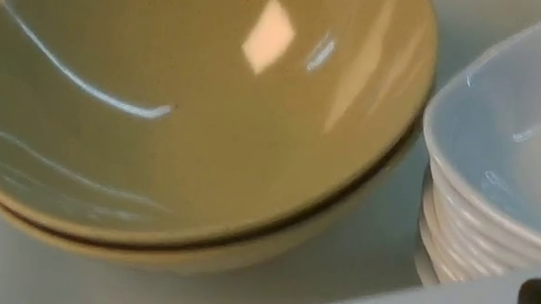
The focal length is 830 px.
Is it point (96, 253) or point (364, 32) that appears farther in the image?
point (364, 32)

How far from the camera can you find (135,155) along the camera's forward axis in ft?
1.39

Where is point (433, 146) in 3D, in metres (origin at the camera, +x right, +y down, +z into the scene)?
(0.060, -0.002, 0.306)

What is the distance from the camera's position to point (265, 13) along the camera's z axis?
44.8 cm

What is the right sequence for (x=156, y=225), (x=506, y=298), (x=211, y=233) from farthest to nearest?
(x=156, y=225) > (x=211, y=233) > (x=506, y=298)

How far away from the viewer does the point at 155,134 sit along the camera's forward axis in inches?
17.16

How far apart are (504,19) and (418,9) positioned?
0.581ft

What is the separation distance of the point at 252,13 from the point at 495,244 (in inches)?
8.50

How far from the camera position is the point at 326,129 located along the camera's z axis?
0.41 meters

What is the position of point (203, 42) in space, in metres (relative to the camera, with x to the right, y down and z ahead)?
(-0.037, -0.060, 0.454)

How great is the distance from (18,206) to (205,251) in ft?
0.25

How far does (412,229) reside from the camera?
1.335ft

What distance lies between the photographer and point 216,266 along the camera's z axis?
0.32 m

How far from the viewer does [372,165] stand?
0.32m

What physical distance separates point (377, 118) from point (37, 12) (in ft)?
0.61

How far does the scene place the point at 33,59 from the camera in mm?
415

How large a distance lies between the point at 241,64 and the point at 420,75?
5.29 inches

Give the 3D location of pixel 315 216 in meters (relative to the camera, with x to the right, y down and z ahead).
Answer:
(0.017, 0.024, 0.312)

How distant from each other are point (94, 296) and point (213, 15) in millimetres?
162

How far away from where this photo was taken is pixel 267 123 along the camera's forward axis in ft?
1.41

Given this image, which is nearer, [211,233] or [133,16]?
[211,233]

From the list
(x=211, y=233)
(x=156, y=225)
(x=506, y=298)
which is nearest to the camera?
(x=506, y=298)

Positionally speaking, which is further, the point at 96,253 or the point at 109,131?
the point at 109,131
